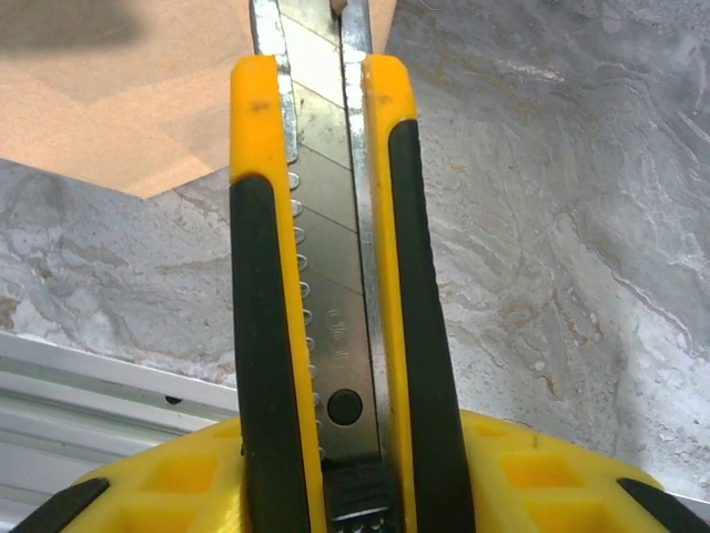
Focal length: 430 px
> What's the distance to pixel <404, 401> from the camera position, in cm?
Maybe 6.4 cm.
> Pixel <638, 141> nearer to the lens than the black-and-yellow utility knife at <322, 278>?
Nope.
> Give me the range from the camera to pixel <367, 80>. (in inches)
Roughly 2.7 in.
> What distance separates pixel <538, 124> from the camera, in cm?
Around 23.9 cm.
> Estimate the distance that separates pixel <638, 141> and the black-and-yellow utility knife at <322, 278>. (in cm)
Looks like 24.8 cm.
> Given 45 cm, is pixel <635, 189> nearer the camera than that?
Yep.
